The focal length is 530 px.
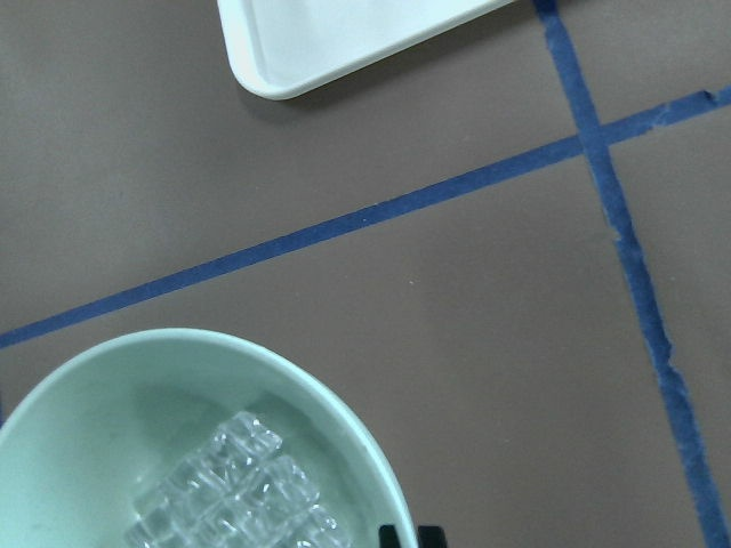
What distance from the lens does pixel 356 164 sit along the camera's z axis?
0.925 ft

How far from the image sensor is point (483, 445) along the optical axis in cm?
24.8

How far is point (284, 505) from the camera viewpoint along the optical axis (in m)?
0.193

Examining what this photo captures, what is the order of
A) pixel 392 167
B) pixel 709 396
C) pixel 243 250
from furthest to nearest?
pixel 243 250 > pixel 392 167 > pixel 709 396

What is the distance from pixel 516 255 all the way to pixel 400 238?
0.058m

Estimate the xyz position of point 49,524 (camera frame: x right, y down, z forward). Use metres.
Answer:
(-0.111, 0.089, 0.184)

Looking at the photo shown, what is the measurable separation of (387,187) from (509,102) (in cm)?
7.3

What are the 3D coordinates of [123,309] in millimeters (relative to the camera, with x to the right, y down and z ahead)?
(-151, 23, 329)

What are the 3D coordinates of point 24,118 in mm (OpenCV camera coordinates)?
(-243, -110, 373)

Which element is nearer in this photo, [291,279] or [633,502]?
[633,502]

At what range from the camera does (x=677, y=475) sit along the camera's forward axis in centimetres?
22.0

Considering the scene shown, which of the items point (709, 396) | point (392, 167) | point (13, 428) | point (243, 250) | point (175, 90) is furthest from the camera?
point (175, 90)

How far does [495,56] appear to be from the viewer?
0.855 feet

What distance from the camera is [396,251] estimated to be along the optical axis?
271 mm

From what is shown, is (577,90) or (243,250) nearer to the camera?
(577,90)

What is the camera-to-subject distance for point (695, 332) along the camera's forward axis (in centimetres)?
22.2

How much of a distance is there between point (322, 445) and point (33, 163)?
0.307m

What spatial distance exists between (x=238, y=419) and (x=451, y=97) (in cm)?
18.3

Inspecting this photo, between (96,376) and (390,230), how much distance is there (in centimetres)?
15.0

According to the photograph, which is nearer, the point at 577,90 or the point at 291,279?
the point at 577,90

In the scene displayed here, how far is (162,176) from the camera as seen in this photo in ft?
1.072

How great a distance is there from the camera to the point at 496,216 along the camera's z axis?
255 millimetres

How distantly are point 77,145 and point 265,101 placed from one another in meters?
0.145
